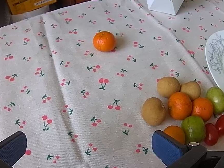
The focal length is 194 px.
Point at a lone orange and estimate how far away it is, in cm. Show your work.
Position in the image: (104, 40)
Edges: (92, 41), (116, 41)
Size in pixels = 116 - 92 = 24 px
Actual size ≈ 3.4 cm
Distance = focal length · actual size / size in pixels = 194 · 3.4 / 24 = 27.5 cm
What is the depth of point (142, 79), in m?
0.246
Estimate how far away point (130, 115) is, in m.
0.214
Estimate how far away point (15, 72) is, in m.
0.260
